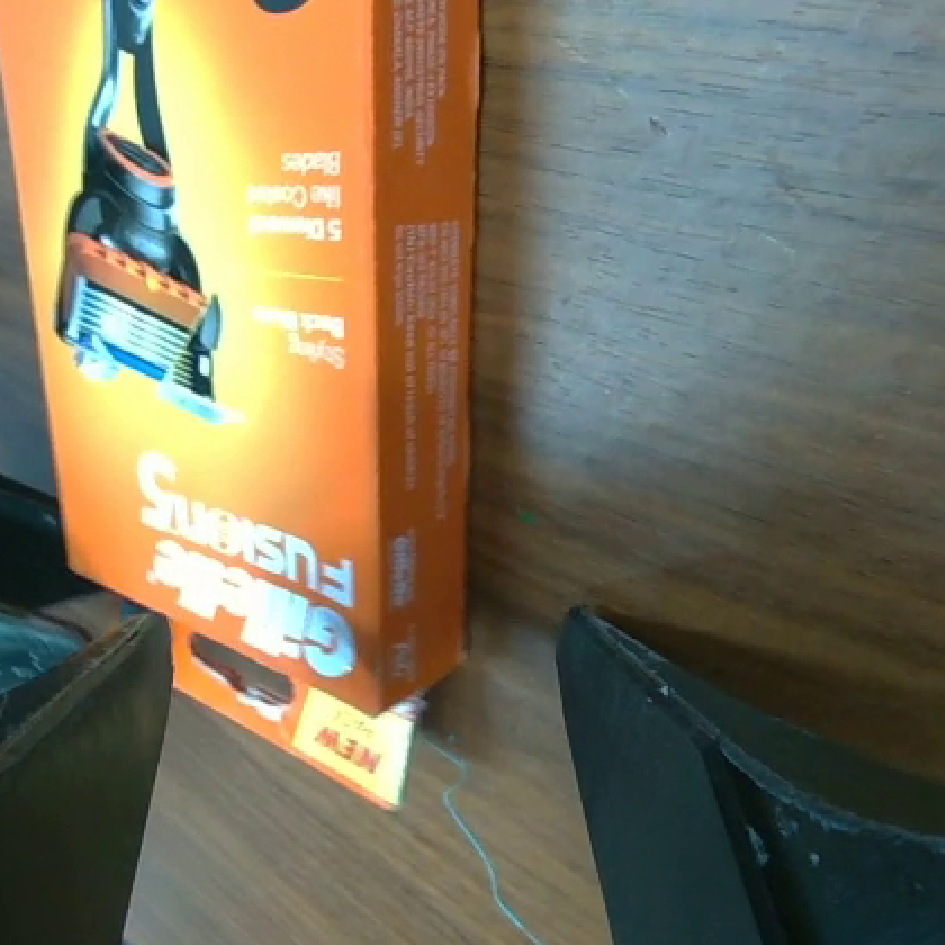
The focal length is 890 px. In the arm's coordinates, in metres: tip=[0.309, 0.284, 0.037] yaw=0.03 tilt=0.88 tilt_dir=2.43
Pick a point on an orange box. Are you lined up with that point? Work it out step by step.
Orange box: pixel (246, 147)
Spot straight below the gripper: (368, 630)
Error right in the picture ≈ -0.020 m
Error up in the picture ≈ 0.077 m
Picture right, in the arm's axes = (cos(yaw), sin(yaw)) = (cos(0.03), sin(0.03)) = (1.000, 0.030)
Picture up, in the arm's axes = (-sin(yaw), cos(yaw)) = (-0.030, 1.000)
Move = error right · picture right + error up · picture up = -0.020 · (1.000, 0.030) + 0.077 · (-0.030, 1.000) = (-0.022, 0.076) m
Target = tip + move = (0.309, 0.284) + (-0.022, 0.076) = (0.287, 0.360) m
Distance to move = √((-0.022)² + 0.076²) = 0.079 m
Lined up (within 0.02 m)? 0.079 ≥ 0.02, so no
